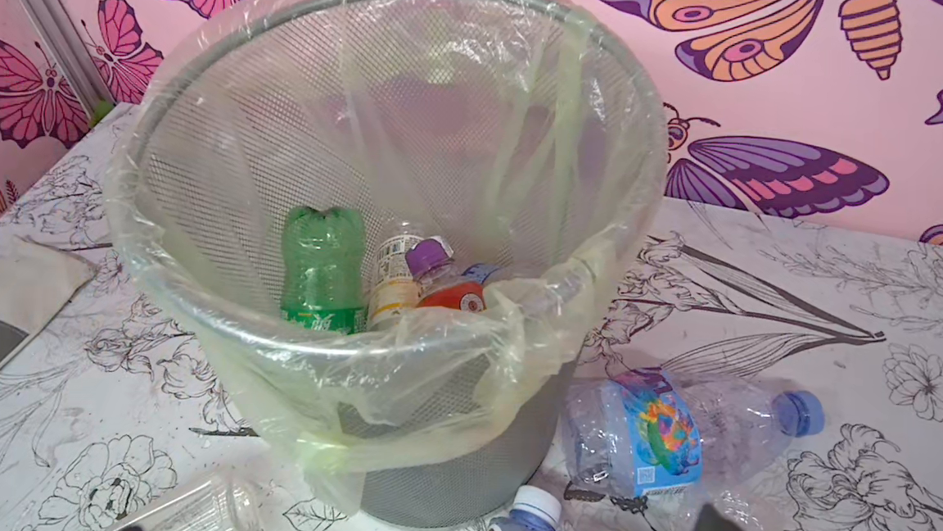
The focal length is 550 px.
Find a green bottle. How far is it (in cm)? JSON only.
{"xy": [324, 238], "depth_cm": 38.4}
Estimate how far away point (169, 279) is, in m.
0.216
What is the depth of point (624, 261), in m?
0.213
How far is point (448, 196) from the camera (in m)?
0.457
